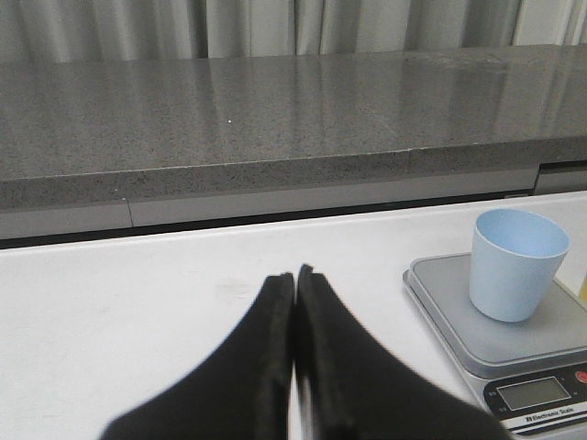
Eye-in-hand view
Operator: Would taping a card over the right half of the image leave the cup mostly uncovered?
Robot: No.
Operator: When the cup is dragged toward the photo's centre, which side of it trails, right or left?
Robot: Right.
